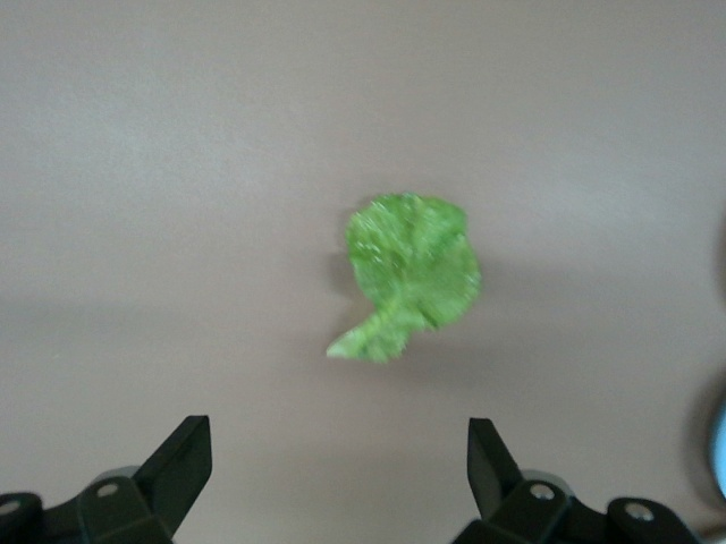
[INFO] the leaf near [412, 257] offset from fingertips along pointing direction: 22.5 centimeters.
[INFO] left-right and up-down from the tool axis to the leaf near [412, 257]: 5.0 centimeters right, 5.9 centimeters up.
